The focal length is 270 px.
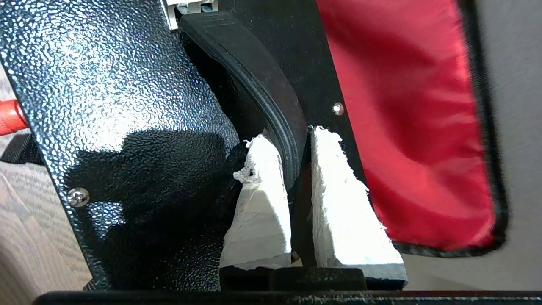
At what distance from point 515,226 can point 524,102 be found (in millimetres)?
108

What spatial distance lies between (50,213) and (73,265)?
0.078 meters

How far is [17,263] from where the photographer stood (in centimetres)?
34.9

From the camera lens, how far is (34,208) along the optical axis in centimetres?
36.0

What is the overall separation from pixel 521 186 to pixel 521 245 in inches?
2.36

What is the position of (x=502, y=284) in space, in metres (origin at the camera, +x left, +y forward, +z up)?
(-0.221, 0.260, -0.123)

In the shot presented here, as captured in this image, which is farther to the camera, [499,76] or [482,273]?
[482,273]

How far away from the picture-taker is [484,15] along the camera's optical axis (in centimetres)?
17.7

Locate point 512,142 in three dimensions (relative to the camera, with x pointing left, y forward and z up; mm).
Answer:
(-177, 198, 10)

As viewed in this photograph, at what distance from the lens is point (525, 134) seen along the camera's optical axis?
190 mm

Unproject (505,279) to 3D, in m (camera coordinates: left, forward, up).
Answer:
(-0.219, 0.254, -0.116)

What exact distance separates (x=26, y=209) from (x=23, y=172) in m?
0.049

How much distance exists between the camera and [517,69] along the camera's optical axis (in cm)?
17.7

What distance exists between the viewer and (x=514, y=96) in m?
0.185

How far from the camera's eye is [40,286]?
0.358 metres

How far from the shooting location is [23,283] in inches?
13.79

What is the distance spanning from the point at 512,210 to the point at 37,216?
0.527 metres

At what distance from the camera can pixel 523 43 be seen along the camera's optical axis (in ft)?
0.557

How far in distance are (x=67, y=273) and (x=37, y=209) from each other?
0.095 metres
